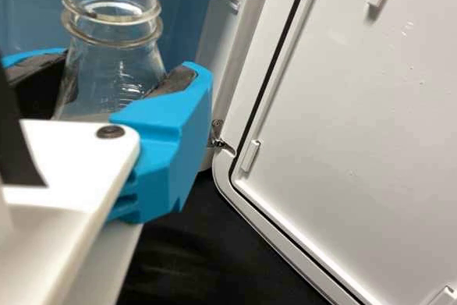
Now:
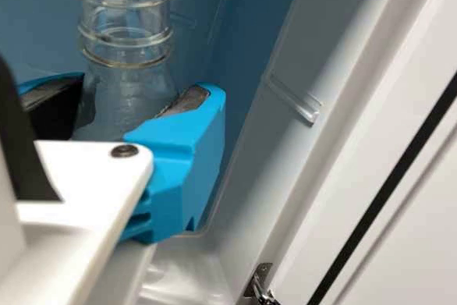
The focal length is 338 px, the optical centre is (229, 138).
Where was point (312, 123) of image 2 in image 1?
[237, 11]
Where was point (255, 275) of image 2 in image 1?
[211, 128]
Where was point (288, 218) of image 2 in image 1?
[228, 83]
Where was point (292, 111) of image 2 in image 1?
[227, 7]
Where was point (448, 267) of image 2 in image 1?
[313, 87]
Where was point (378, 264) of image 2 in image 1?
[279, 98]
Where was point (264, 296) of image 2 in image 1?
[217, 140]
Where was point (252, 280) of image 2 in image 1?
[210, 132]
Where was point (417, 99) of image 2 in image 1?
out of view
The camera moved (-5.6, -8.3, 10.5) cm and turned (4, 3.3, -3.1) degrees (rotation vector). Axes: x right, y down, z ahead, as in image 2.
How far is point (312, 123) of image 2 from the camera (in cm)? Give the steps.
In image 1: (237, 11)
Lens distortion: small
Corrected for the turn = (237, 11) rotated by (-4, -3.3, 3.1) degrees = (224, 37)
Shift in x = 224 - 312 = -88 px
Pixels from centre = 224 - 229 = -5 px
Depth = (focal length * move right - pixels from centre * move ahead) / shift = (338 * (-5.6) - (-5) * 10.5) / (-88) = (-1892.8 - (-52.5)) / (-88) = -1840.3 / (-88) = 20.9 cm
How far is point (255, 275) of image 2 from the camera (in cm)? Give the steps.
In image 1: (211, 128)
Lens distortion: small
Corrected for the turn = (211, 128) rotated by (-4, -3.3, 3.1) degrees = (191, 150)
Shift in y = 150 - 275 = -125 px
Pixels from centre = 150 - 138 = 12 px
Depth = (focal length * move down - pixels from centre * move ahead) / shift = (338 * (-8.3) - 12 * 10.5) / (-125) = (-2805.4 - 126) / (-125) = -2931.4 / (-125) = 23.5 cm
